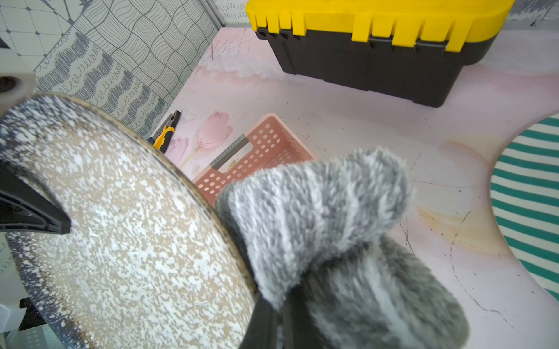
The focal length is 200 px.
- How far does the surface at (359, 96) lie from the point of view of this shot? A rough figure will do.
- 15 inches
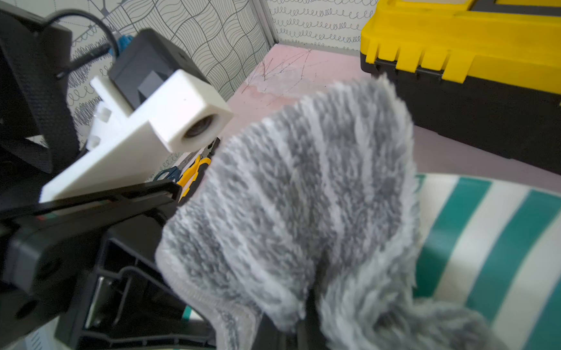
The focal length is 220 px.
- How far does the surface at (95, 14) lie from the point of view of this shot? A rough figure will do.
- 15 inches
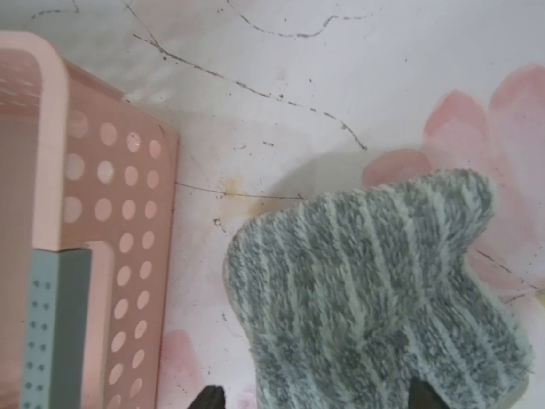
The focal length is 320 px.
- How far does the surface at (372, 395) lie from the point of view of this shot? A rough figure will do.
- 5 inches
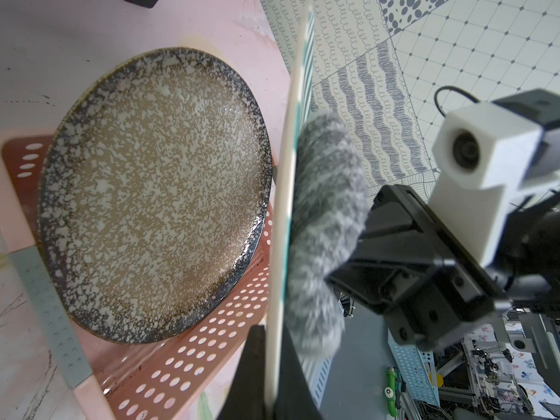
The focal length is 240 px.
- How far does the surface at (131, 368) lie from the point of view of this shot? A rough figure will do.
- 9 inches
